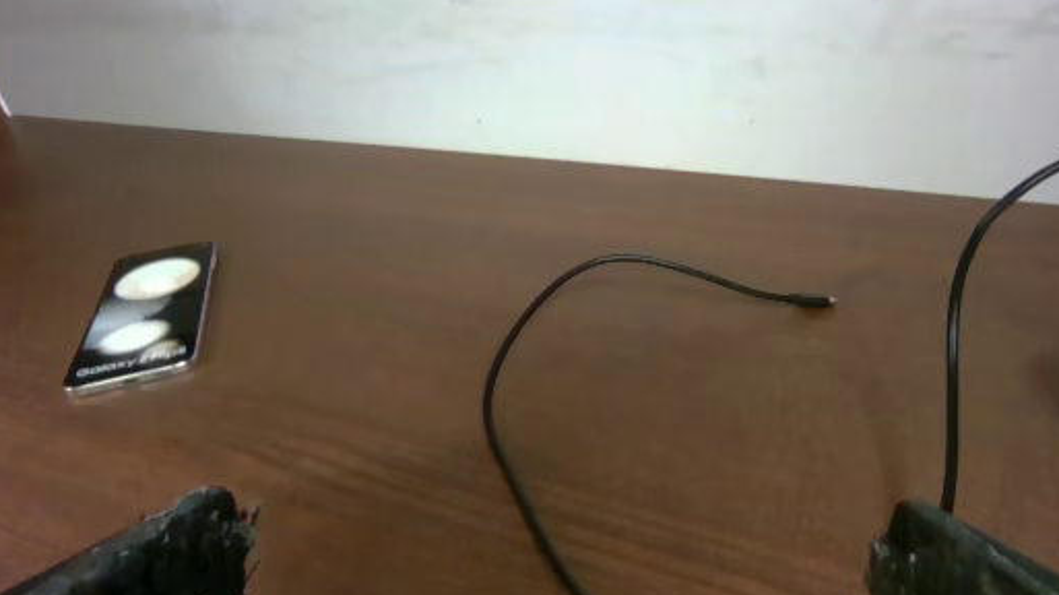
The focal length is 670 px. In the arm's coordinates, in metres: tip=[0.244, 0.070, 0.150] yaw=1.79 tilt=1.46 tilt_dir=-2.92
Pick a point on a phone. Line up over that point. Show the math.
Phone: pixel (145, 327)
Spot straight below the gripper: below the image
Gap right in the image ≈ -0.282 m
Gap up in the image ≈ 0.287 m
Image right, in the arm's axes = (cos(yaw), sin(yaw)) = (cos(1.79), sin(1.79)) = (-0.217, 0.976)
Image up, in the arm's axes = (-sin(yaw), cos(yaw)) = (-0.976, -0.217)
Move = gap right · image right + gap up · image up = -0.282 · (-0.217, 0.976) + 0.287 · (-0.976, -0.217) = (-0.219, -0.338) m
Goal = tip + move = (0.244, 0.070) + (-0.219, -0.338) = (0.025, -0.268) m
Distance to move = √((-0.219)² + (-0.338)²) = 0.403 m
Lined up before the move (within 0.02 m)? 0.403 ≥ 0.02, so no
